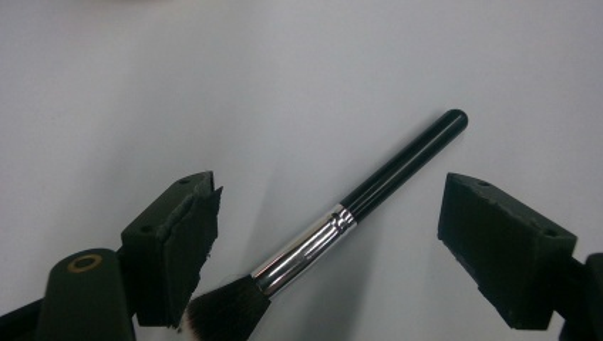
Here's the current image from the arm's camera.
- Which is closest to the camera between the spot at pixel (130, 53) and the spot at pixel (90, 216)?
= spot at pixel (90, 216)
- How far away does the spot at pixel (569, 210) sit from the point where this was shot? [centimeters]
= 14.5
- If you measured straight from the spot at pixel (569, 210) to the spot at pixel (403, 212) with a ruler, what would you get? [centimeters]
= 8.0
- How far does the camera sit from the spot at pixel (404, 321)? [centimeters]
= 12.9
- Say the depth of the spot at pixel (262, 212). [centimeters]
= 13.8
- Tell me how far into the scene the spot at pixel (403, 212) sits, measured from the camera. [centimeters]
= 14.1
